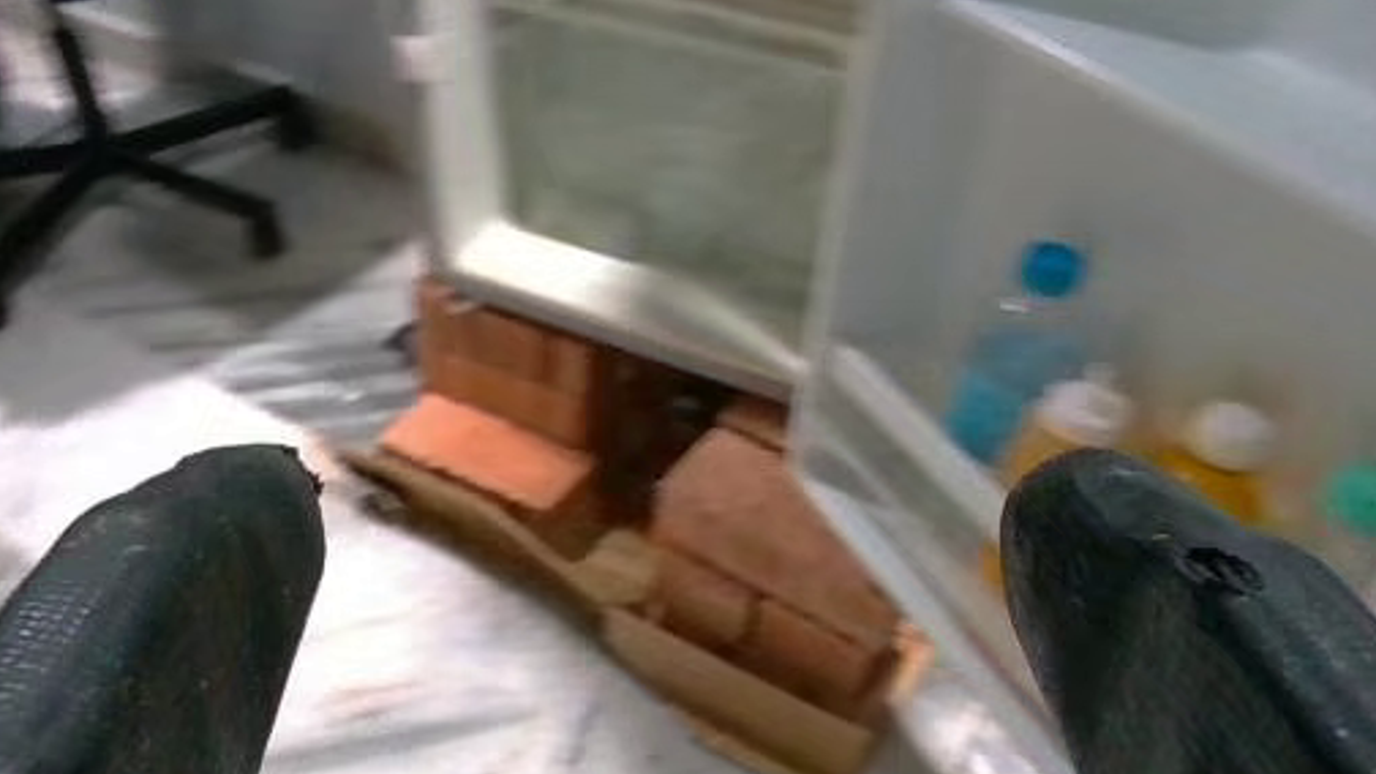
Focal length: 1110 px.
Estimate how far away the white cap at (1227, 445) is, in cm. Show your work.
Real span ≈ 3.0 cm
Edge pixels: (1216, 467), (1247, 406)
Apparent span = sqrt((1247 - 1216)^2 + (467 - 406)^2) = 68 px
Depth = focal length * real span / apparent span = 1110 * 3.0 / 68 = 49.0 cm
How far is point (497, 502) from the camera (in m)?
1.094
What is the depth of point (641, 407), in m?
1.157
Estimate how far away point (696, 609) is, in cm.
96.1
